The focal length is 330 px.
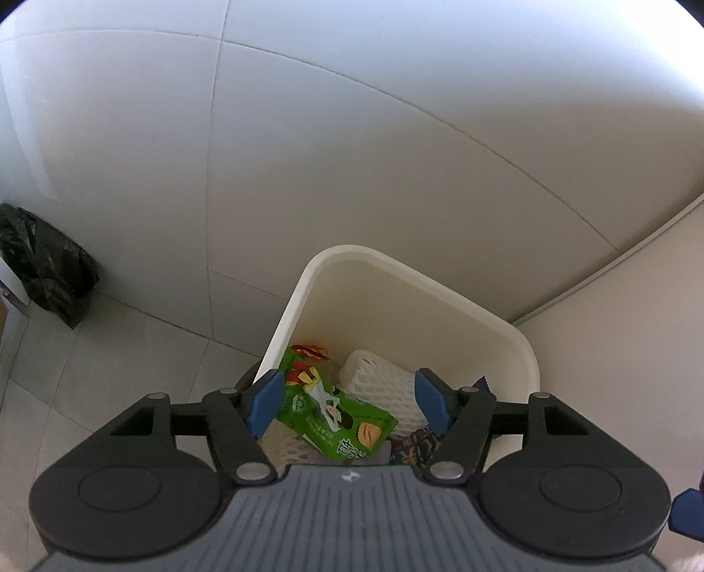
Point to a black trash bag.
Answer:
[44,264]

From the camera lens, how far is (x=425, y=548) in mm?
42

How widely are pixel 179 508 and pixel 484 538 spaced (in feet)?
0.189

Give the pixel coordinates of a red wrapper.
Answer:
[310, 351]

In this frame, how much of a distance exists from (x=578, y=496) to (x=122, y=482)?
97 millimetres

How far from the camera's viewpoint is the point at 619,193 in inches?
8.00

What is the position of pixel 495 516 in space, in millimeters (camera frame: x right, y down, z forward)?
(27, 41, 46)

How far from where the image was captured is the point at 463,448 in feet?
0.228

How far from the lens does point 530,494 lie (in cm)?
4.9

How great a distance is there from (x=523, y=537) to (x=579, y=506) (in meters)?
0.015

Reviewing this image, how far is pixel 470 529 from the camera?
1.77 inches

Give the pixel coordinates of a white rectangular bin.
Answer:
(282, 326)

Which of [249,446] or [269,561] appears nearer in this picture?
[269,561]

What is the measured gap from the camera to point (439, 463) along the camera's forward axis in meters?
0.063

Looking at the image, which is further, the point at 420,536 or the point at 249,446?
the point at 249,446

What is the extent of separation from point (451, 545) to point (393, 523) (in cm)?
1.2

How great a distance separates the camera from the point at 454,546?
0.042m

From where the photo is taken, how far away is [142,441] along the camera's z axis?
64mm

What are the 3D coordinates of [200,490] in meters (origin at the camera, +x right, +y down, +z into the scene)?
(-0.031, 0.039, 0.052)

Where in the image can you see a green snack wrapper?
(339, 418)
